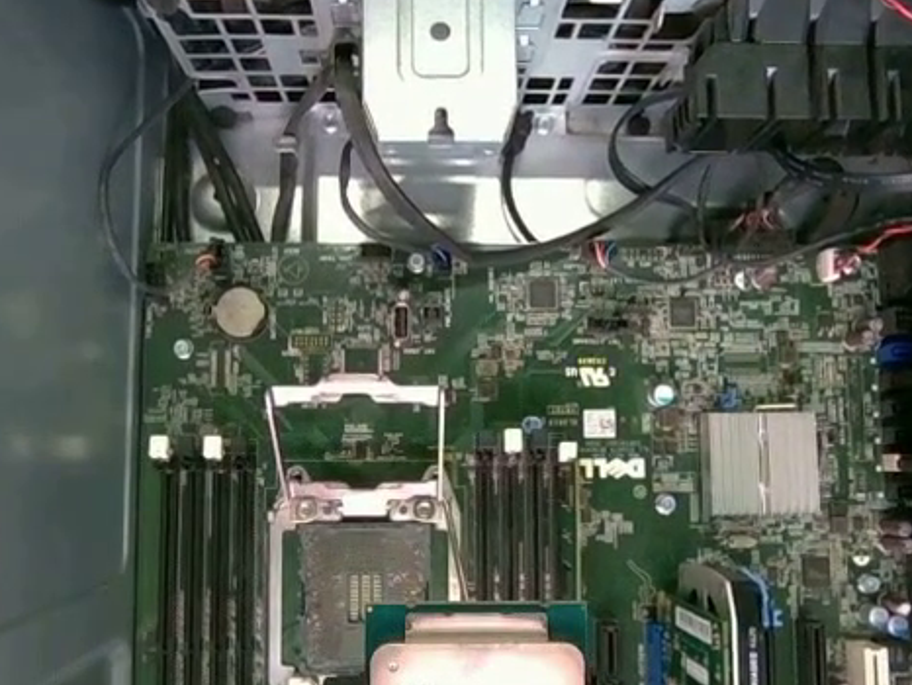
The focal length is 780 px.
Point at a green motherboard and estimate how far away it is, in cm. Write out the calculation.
Pixel: (635, 425)
Edges: (138, 509), (882, 531)
Size in the image = sqrt((882 - 138)^2 + (531 - 509)^2) = 744 px
Real size ≈ 30.0 cm
Depth = focal length * real size / size in the image = 780 * 30.0 / 744 = 31.5 cm
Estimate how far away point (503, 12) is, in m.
0.24
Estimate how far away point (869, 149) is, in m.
0.28
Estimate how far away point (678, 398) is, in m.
0.32
